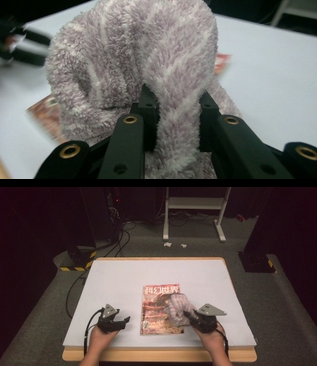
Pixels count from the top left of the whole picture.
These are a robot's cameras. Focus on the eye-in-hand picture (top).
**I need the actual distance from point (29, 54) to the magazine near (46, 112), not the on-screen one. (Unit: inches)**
3.9

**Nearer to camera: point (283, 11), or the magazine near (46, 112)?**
magazine near (46, 112)

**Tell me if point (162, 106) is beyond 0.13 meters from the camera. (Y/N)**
N

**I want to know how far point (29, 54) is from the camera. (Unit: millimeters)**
243

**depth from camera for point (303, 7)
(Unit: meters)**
1.313

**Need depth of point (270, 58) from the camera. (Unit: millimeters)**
291

